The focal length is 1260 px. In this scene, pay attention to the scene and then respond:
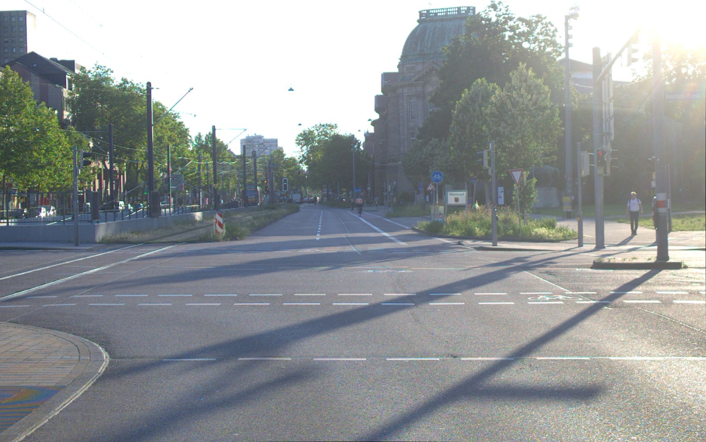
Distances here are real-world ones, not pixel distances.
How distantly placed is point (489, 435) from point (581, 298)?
11.1 metres

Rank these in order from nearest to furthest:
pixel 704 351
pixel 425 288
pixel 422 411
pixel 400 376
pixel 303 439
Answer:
pixel 303 439, pixel 422 411, pixel 400 376, pixel 704 351, pixel 425 288

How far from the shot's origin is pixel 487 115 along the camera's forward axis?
6904cm

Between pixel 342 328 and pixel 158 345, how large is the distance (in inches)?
100

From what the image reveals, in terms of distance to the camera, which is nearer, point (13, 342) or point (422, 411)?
point (422, 411)

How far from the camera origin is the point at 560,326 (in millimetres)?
15222

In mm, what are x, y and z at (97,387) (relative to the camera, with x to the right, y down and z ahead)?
(-2047, 1374, 10207)

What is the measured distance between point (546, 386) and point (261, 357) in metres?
3.10

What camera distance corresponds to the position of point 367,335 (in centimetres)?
1407

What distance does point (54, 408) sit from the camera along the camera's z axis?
9.09 metres

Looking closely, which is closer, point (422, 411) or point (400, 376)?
point (422, 411)

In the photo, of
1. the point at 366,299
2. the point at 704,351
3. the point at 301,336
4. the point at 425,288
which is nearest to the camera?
the point at 704,351

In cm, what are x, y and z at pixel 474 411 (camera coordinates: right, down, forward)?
(89, 140, 909)

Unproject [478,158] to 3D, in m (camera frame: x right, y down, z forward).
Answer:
(7.05, -3.18, 69.49)

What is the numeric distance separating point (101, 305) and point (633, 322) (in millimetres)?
7431

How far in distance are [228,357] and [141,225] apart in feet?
119

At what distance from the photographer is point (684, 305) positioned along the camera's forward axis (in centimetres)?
1790

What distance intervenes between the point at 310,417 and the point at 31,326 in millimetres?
7347

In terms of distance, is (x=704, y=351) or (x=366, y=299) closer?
(x=704, y=351)

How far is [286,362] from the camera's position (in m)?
11.8

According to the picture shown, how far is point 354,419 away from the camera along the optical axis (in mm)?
8795

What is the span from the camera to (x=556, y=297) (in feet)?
62.8

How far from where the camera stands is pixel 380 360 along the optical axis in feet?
39.3
